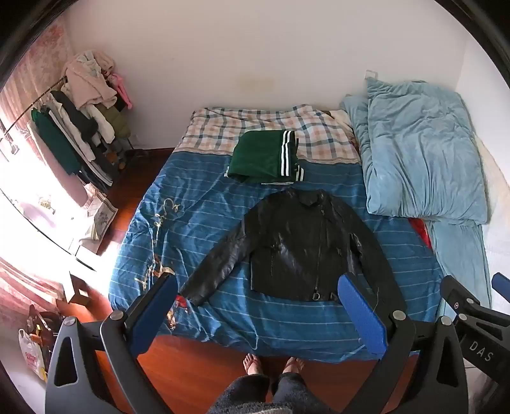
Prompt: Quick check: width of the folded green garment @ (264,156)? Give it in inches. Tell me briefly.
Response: Measured across, the folded green garment @ (264,156) comes to 12.0 inches.

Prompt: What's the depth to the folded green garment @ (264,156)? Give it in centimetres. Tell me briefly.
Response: Along the camera's viewing axis, the folded green garment @ (264,156) is 85.6 centimetres out.

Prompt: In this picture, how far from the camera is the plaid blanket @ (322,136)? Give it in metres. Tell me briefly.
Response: From the lens, the plaid blanket @ (322,136) is about 1.114 metres away.

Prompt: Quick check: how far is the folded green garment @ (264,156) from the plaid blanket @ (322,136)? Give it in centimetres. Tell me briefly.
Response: The folded green garment @ (264,156) and the plaid blanket @ (322,136) are 51.4 centimetres apart.

